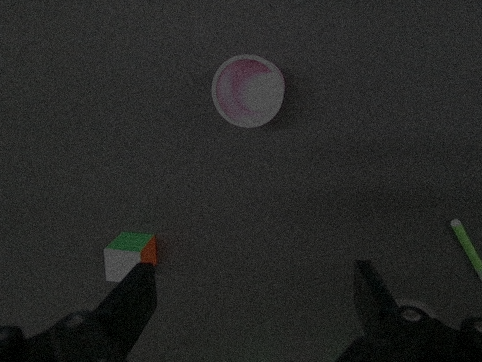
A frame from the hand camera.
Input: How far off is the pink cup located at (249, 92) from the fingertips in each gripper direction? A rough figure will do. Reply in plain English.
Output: For the jaws to reach the pink cup located at (249, 92), they need to travel 3 cm left, 12 cm up and 36 cm forward.
